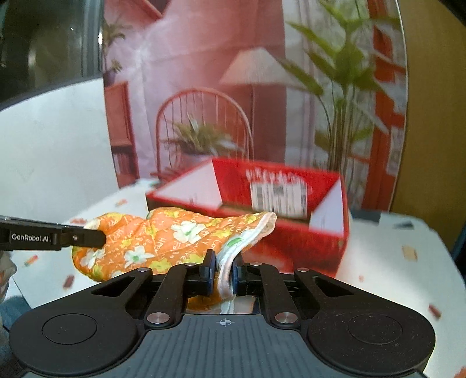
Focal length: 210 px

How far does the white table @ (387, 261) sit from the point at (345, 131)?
41.4 cm.
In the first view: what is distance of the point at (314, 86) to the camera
55.2 cm.
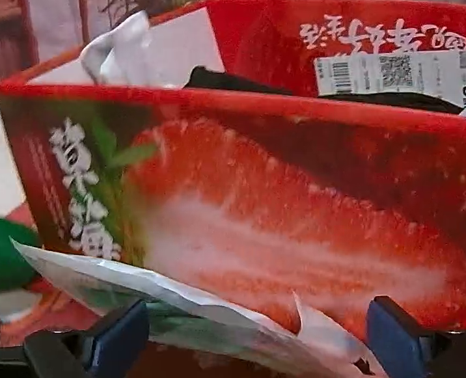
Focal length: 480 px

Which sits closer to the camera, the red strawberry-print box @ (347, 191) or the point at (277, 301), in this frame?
The red strawberry-print box @ (347, 191).
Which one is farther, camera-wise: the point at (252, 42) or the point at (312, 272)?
The point at (252, 42).
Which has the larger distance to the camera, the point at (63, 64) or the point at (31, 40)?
The point at (31, 40).
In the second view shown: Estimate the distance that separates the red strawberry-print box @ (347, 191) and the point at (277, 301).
7.0 cm.
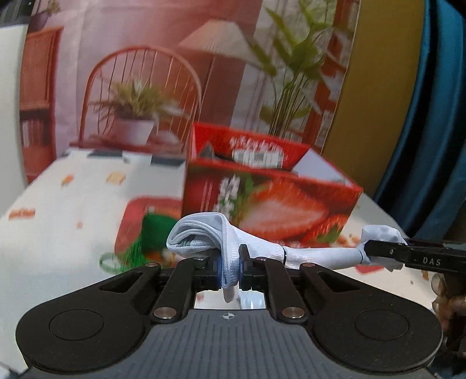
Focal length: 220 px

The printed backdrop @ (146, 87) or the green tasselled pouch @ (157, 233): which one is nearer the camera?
The green tasselled pouch.
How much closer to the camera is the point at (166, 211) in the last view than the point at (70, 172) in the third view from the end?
68.6 cm.
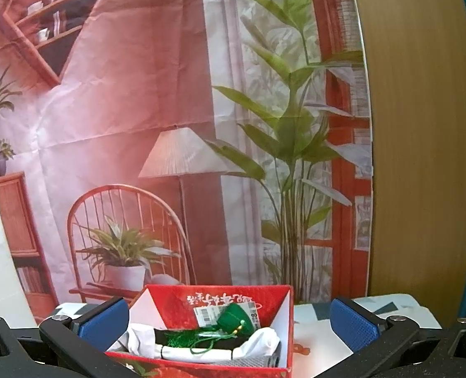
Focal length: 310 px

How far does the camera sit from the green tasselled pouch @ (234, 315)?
55.7 cm.
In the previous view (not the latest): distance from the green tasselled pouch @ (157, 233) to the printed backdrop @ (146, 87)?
52.2 cm.
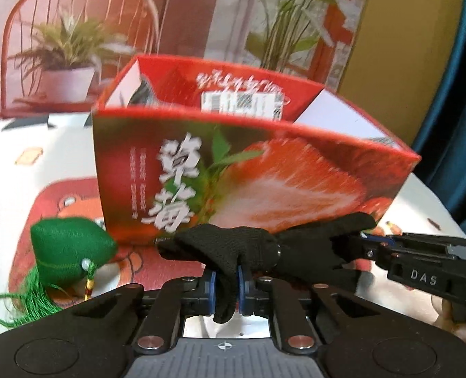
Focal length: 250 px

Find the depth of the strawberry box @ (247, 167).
18.0 cm.
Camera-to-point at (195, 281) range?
9.9 cm.
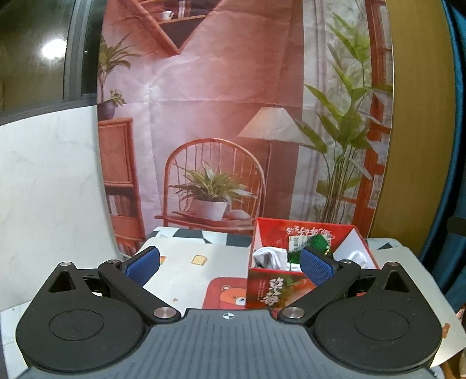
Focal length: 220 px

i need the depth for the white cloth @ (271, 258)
44.0 cm.
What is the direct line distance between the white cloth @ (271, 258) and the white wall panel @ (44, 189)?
106.4 cm.
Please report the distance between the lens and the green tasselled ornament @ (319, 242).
58.1 cm.
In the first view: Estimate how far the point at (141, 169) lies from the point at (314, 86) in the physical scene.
81.5 cm.
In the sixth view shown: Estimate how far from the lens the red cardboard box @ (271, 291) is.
41.3 cm.
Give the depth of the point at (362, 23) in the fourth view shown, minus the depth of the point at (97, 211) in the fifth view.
43.0 cm.
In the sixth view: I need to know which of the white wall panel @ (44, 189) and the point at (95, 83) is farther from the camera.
The point at (95, 83).
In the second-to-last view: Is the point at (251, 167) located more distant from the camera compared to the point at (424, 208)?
No.
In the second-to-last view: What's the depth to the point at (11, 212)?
19.4 cm.
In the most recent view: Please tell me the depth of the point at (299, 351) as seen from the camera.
4.2 cm.
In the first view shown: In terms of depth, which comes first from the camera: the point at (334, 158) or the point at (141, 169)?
The point at (334, 158).
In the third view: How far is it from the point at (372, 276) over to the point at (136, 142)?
75.0 cm.
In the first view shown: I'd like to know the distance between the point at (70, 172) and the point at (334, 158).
133.1 cm.
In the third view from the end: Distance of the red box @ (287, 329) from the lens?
44.6 cm.
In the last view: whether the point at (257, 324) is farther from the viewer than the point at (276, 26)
No.
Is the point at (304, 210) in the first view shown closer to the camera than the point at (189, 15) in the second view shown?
No.
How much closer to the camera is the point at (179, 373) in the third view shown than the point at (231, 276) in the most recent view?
51.5 cm.
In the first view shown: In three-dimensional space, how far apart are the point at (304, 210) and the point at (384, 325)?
44.7 cm.
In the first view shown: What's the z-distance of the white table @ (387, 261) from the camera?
33.7 cm.
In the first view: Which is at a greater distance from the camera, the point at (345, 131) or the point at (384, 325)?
The point at (345, 131).
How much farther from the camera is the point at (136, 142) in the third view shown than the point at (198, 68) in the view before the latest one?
34.5 cm.
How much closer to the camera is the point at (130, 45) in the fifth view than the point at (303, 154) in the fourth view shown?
31.0 cm.
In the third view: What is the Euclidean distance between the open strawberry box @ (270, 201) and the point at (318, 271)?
23.0 cm.
